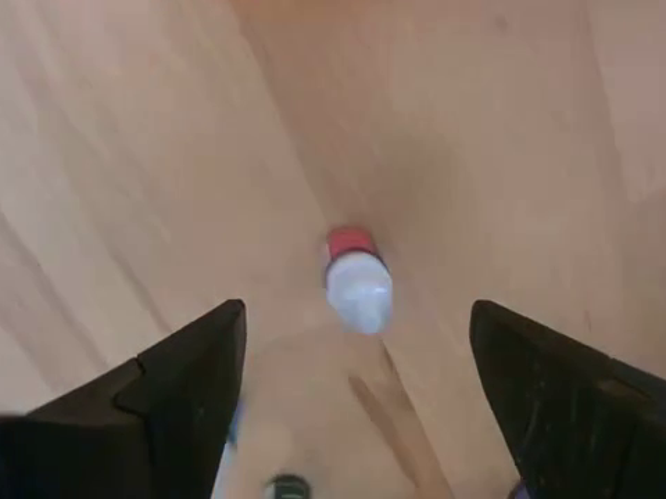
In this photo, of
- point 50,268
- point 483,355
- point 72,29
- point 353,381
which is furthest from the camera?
point 353,381

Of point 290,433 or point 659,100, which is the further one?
point 290,433

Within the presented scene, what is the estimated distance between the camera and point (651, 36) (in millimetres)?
134

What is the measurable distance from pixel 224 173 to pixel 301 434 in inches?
4.12

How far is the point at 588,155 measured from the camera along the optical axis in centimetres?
14.5

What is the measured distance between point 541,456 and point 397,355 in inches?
3.42

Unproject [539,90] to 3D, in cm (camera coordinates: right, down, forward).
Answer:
(6.3, -4.8, 13.7)

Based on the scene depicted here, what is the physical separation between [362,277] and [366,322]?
12mm

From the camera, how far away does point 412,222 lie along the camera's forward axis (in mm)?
149

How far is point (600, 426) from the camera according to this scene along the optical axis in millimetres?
65

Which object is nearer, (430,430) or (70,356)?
(70,356)

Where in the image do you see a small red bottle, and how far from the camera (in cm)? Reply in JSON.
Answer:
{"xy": [355, 282], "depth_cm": 11.7}

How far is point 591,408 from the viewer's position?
0.067 m

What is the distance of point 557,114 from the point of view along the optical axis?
140mm

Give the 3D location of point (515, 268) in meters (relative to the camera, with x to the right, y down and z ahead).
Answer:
(0.063, 0.007, 0.157)

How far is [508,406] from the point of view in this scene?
0.090 m

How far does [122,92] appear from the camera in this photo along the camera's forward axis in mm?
129
